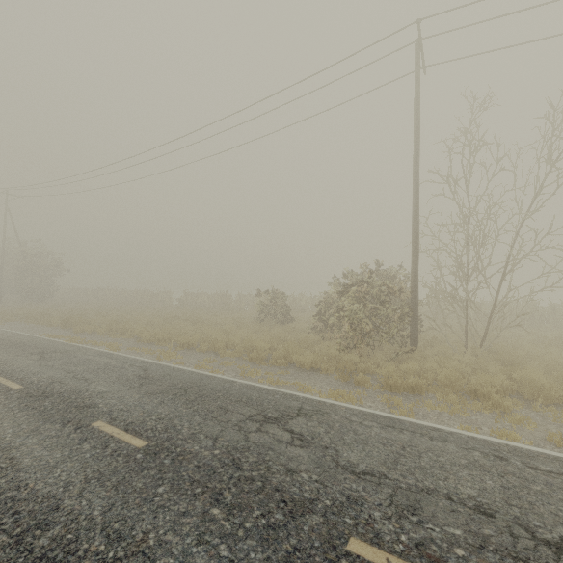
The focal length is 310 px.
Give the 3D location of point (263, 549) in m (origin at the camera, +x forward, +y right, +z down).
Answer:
(3.19, -0.19, 2.78)

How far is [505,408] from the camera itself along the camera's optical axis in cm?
716

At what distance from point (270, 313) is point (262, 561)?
1588cm

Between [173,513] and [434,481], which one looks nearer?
[173,513]

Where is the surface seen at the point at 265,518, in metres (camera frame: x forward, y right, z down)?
(3.59, -0.19, 2.77)

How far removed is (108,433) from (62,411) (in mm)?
1711

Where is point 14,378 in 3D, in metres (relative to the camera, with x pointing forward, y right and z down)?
(8.27, -7.37, 2.69)

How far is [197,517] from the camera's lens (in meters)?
3.59

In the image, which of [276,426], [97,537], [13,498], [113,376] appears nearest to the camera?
[97,537]

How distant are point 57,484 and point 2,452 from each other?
1612mm

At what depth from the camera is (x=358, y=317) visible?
11.2 m

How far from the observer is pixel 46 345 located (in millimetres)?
12488

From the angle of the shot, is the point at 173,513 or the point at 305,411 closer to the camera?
the point at 173,513

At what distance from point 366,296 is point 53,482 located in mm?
9732

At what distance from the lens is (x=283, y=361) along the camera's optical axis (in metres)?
10.5

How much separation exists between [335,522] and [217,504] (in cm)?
144

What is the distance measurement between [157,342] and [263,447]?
1042 cm

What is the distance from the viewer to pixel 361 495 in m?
4.01

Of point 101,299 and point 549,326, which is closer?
point 549,326

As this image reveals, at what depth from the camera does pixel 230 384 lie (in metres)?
8.25

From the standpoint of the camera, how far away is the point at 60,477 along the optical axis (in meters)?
4.25

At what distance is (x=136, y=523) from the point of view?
3477 mm

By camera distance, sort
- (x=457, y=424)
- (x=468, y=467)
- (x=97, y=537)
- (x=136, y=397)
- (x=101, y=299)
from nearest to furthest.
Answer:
(x=97, y=537) < (x=468, y=467) < (x=457, y=424) < (x=136, y=397) < (x=101, y=299)
